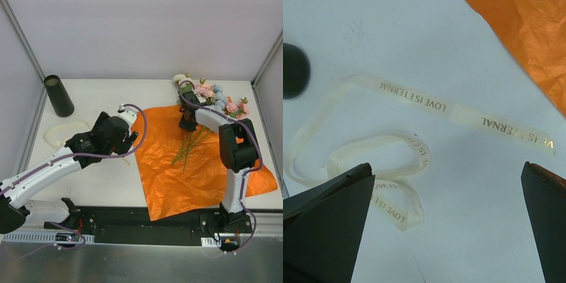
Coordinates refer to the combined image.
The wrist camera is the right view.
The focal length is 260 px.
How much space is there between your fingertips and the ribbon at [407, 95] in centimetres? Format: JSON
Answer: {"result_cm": 25.7}
